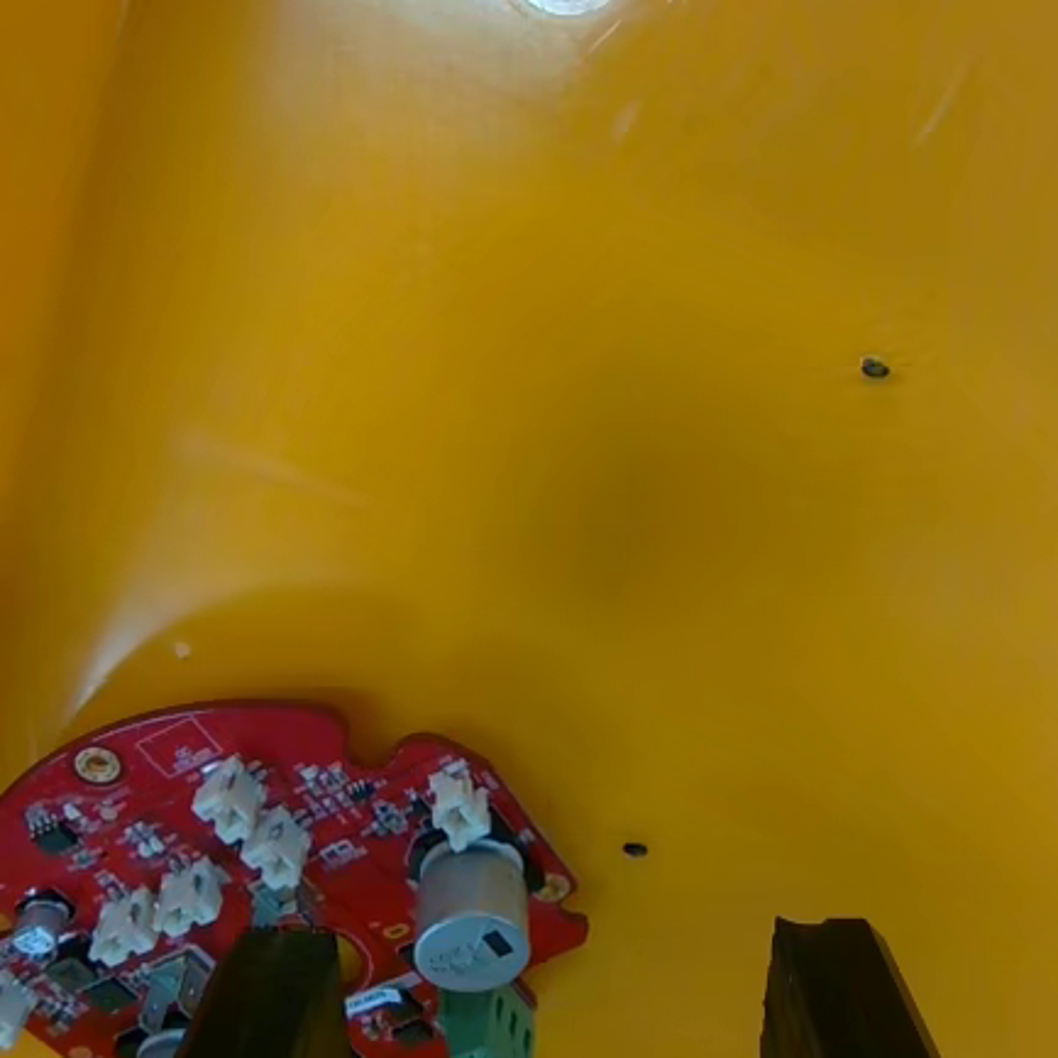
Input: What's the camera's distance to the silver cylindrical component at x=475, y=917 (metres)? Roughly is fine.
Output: 0.13 metres
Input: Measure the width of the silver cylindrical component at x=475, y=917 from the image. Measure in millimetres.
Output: 15 millimetres
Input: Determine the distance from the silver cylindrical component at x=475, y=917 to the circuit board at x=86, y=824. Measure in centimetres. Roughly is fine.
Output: 6 centimetres
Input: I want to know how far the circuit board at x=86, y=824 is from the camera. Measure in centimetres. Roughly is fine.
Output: 13 centimetres
